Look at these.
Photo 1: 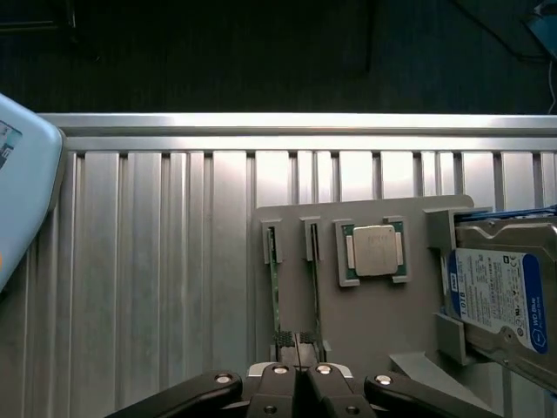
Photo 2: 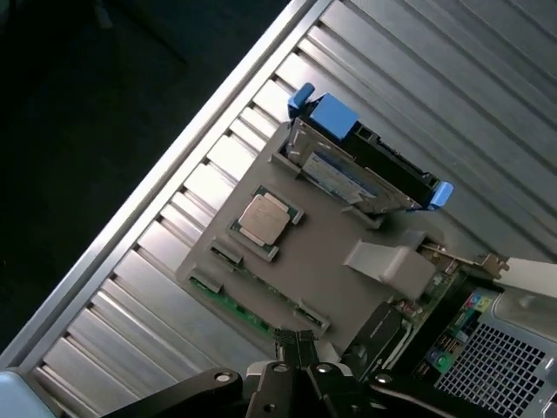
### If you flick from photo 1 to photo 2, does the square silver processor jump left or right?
Left.

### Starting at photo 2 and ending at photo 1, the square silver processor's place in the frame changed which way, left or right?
Right.

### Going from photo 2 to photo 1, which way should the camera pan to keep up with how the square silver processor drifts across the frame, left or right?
Right.

